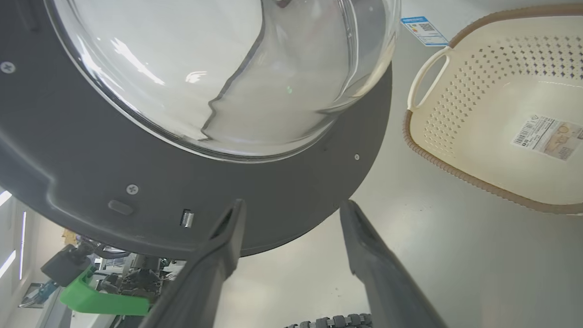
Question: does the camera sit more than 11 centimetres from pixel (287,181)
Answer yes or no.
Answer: Yes

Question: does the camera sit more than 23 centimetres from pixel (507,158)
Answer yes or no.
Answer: Yes

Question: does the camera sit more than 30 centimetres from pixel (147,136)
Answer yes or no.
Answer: No

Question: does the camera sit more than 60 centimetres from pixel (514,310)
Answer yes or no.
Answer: No

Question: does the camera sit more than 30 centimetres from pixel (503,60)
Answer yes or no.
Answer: Yes

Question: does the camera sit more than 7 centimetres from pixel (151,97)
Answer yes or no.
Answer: Yes

